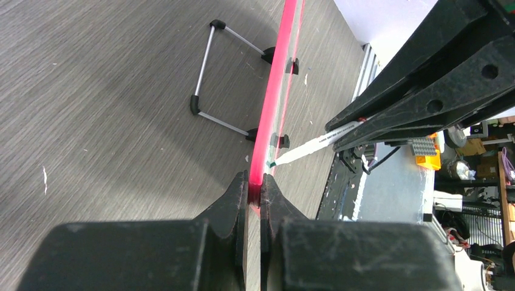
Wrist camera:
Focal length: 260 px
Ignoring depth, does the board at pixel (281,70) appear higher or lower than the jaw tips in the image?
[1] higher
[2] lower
1
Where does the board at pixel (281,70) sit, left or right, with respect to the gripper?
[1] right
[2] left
1
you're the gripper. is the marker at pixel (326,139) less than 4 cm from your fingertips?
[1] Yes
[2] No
2
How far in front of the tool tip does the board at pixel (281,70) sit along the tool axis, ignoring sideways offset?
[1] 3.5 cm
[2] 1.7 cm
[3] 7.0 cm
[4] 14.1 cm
1
